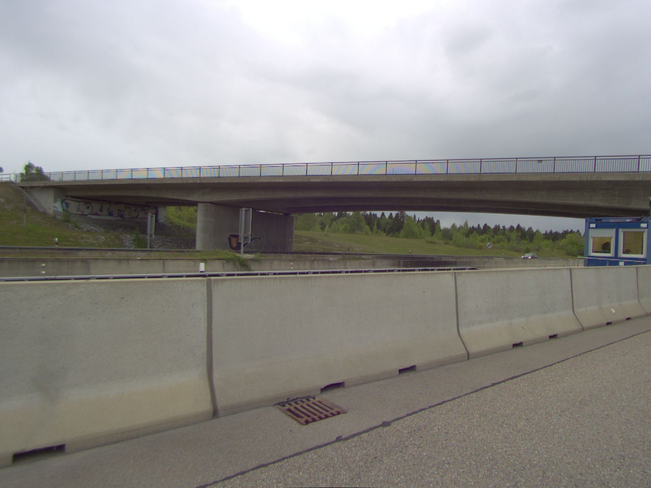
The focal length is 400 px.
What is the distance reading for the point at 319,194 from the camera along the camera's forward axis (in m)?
38.3

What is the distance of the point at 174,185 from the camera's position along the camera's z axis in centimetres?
4506

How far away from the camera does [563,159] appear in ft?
92.7

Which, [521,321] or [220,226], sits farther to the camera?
[220,226]

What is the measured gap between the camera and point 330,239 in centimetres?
7111

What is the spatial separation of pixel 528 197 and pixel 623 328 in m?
25.7

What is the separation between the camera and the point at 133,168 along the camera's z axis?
151ft

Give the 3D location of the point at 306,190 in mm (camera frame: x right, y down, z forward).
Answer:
(-1767, -5016, 38838)

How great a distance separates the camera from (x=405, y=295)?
16.5ft

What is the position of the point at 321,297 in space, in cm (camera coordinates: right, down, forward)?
(-4, 56, 434)

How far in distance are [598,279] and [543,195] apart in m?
25.1

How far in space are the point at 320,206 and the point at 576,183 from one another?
1107 inches

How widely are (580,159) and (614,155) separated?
6.76 feet

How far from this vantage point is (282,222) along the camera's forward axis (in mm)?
50711

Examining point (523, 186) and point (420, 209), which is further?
point (420, 209)

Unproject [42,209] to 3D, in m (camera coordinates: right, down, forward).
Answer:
(-36.98, -4.29, 53.40)

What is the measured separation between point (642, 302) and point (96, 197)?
61.8 m

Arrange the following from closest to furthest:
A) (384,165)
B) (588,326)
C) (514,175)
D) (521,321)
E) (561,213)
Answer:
(521,321) → (588,326) → (514,175) → (384,165) → (561,213)

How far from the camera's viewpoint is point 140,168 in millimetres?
45454

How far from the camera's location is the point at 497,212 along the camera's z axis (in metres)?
41.6

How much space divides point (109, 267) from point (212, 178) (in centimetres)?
2266

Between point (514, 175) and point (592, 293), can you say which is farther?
point (514, 175)

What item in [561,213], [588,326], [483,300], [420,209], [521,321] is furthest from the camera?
[420,209]
